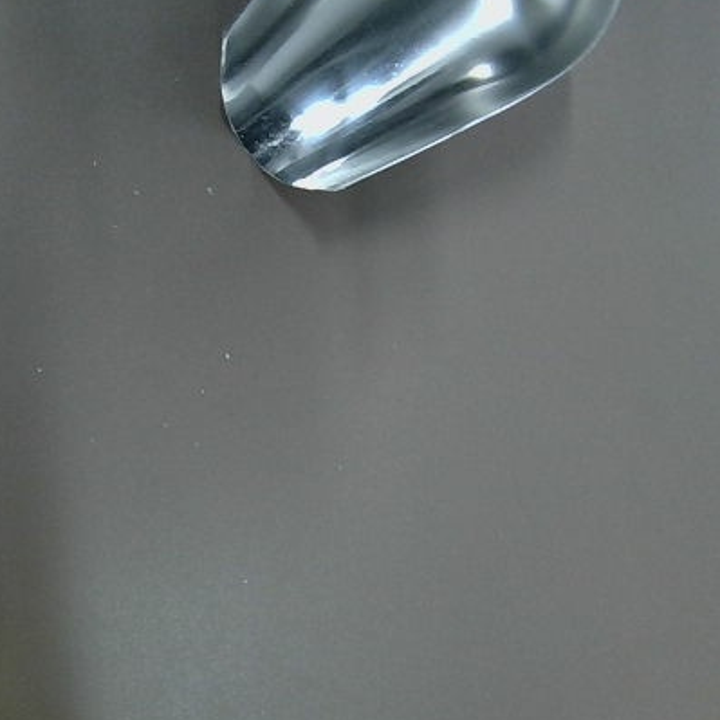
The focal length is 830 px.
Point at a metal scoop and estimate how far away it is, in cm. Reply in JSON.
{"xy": [428, 42], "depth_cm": 29.9}
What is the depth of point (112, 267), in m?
0.314
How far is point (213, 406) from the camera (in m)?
0.320
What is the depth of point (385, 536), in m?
0.328
